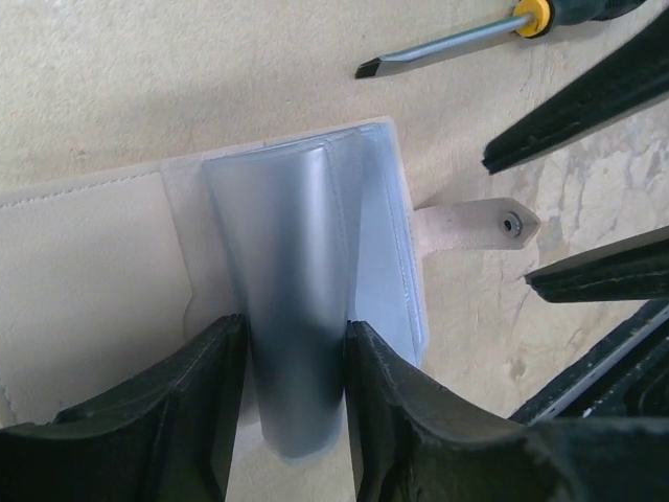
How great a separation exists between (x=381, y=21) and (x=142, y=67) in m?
0.10

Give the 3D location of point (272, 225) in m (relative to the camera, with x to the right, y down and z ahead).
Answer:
(-0.017, -0.007, 0.124)

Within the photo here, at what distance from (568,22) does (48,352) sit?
0.839ft

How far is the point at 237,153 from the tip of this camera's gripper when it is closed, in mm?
61

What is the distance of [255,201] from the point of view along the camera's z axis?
0.409 feet

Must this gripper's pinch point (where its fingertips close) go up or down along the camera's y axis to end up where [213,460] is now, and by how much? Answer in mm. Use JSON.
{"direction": "down", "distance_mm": 23}

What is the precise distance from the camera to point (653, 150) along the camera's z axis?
31.5 centimetres

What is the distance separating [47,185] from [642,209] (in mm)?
350

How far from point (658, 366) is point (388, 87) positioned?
12.12 inches

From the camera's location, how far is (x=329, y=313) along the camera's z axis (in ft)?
0.44

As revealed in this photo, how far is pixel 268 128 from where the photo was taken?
157mm

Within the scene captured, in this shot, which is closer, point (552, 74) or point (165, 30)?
point (165, 30)

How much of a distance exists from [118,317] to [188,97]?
2.84 inches

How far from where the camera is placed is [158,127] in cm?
13.7

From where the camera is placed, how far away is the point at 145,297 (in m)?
0.14

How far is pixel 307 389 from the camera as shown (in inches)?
5.41

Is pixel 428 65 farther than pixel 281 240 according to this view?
Yes

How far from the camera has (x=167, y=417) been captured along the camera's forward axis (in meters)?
0.07

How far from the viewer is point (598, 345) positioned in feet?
0.99

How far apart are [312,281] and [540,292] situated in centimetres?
5.9

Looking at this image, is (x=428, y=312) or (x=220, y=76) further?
(x=428, y=312)

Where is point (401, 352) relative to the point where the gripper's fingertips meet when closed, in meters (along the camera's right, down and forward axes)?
(0.043, 0.019, 0.050)

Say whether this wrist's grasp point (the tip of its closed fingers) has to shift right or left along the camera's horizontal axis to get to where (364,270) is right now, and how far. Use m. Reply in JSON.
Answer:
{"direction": "right", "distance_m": 0.025}

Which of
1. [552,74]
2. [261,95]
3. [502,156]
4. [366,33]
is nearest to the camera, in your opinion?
[502,156]

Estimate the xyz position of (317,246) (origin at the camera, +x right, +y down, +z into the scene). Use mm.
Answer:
(-5, -1, 127)

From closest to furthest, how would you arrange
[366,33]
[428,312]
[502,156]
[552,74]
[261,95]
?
[502,156]
[261,95]
[366,33]
[428,312]
[552,74]

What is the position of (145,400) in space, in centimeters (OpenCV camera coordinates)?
(-3.4, 2.7, 7.8)
